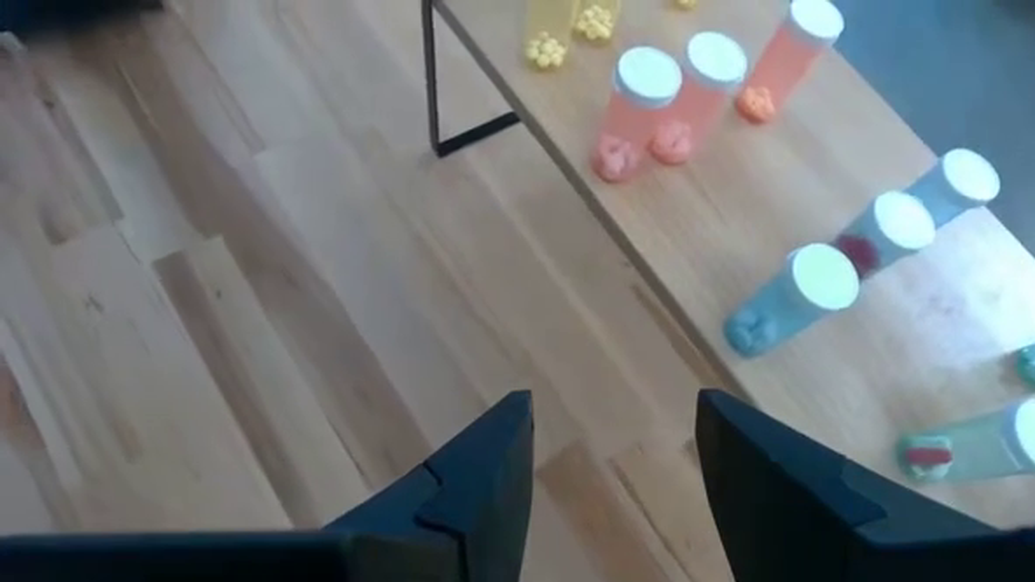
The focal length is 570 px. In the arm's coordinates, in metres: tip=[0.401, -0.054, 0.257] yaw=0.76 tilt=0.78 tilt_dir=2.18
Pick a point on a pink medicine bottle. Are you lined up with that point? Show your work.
Pink medicine bottle: pixel (647, 72)
Spot straight below the gripper: (525, 513)
Gap right in the picture ≈ 0.028 m
Gap up in the picture ≈ 0.150 m
Picture right, in the arm's axes = (cos(yaw), sin(yaw)) = (cos(0.76), sin(0.76)) = (0.725, 0.689)
Picture up, in the arm's axes = (-sin(yaw), cos(yaw)) = (-0.689, 0.725)
Move = gap right × picture right + gap up × picture up = 0.028 × (0.725, 0.689) + 0.150 × (-0.689, 0.725) = (-0.083, 0.128) m
Target = tip + move = (0.401, -0.054) + (-0.083, 0.128) = (0.318, 0.074) m
Distance to move = √((-0.083)² + 0.128²) = 0.153 m
Lined up (within 0.02 m)? 0.153 ≥ 0.02, so no
